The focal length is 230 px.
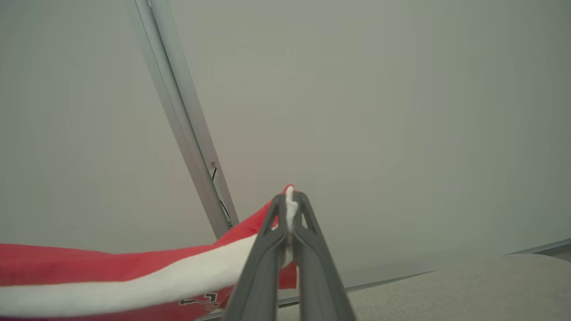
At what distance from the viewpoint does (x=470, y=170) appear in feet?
1.673

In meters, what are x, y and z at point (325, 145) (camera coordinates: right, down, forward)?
(0.085, -0.032, 0.487)

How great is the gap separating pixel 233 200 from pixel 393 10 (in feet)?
1.615

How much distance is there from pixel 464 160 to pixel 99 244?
904 mm

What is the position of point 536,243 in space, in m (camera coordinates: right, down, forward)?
(0.637, 0.207, 0.521)

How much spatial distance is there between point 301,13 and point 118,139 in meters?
0.437

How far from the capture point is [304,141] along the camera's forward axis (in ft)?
1.586

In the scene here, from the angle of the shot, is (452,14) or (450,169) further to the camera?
(450,169)

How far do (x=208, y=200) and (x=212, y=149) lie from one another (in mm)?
124

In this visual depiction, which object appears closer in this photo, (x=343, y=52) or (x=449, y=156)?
(x=343, y=52)

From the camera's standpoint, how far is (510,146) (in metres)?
0.493

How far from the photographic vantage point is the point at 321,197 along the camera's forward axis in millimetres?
525

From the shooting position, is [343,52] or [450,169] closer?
[343,52]

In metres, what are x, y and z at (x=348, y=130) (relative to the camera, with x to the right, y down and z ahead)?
(0.132, -0.062, 0.478)

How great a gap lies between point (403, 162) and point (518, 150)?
0.885 feet

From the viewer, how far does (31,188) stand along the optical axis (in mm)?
488

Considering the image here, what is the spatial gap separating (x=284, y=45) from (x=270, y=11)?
58 millimetres

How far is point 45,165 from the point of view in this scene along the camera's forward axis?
475 millimetres

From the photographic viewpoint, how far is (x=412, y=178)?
0.514 meters

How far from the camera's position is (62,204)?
504 mm

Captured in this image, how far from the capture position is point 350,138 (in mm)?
483
